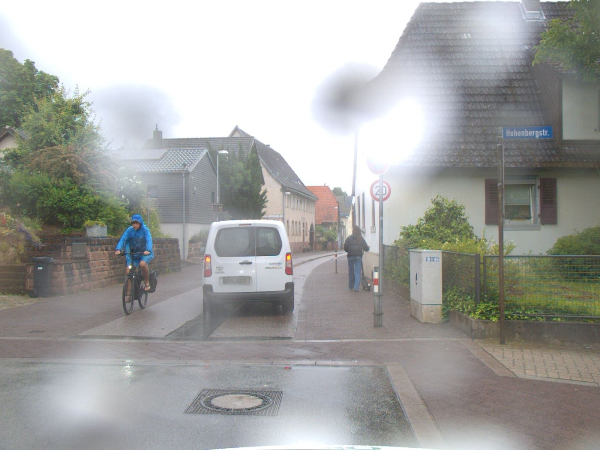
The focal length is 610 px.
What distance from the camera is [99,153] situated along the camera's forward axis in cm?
2539

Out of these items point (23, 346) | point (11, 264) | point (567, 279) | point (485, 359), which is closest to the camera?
point (485, 359)

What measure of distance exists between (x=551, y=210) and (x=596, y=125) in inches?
114

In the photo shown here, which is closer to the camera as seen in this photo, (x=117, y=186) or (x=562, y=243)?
(x=562, y=243)

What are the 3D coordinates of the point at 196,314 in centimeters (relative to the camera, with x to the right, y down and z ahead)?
(-192, 158, 1125)

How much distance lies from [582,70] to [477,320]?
8828 mm

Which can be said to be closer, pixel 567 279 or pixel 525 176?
pixel 567 279

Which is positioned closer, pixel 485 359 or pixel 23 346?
pixel 485 359

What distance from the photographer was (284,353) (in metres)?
11.0

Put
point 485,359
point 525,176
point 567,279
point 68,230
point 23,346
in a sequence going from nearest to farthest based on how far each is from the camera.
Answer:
point 485,359
point 23,346
point 567,279
point 525,176
point 68,230

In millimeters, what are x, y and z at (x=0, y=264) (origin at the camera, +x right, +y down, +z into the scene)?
(-7847, 985, 15912)

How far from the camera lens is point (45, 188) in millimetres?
20246

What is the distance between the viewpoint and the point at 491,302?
829 centimetres

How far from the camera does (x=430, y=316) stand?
962cm

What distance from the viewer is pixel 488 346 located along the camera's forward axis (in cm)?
780

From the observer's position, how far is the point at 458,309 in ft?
30.4

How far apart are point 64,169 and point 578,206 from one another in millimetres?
16601

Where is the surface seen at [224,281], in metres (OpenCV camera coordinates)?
(-1.39, 0.99, 11.09)

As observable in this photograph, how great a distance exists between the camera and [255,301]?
11.2m

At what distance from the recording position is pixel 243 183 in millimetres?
43906

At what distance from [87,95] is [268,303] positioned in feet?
63.0

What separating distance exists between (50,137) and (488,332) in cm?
2148

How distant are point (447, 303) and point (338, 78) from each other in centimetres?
383
